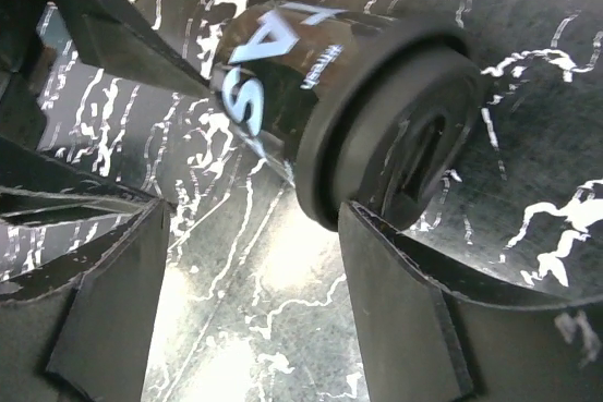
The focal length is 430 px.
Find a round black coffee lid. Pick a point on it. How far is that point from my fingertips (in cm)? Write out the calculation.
Where the fingertips would meet: at (253, 209), depth ≈ 14.9 cm
Round black coffee lid: at (393, 122), depth ≈ 12.9 cm
Forward = object depth - fingertip depth = 12.9 - 14.9 = -2.0 cm
Right of the fingertips ≈ 4.3 cm
Down from the fingertips ≈ -2.9 cm
Straight-line distance = √(forward² + right² + down²) = √((-2.0)² + 4.3² + (-2.9)²) = 5.6 cm
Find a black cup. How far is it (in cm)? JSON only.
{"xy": [359, 105], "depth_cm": 13.4}
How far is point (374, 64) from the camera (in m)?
0.131
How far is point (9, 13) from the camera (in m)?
0.169
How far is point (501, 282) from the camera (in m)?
0.079
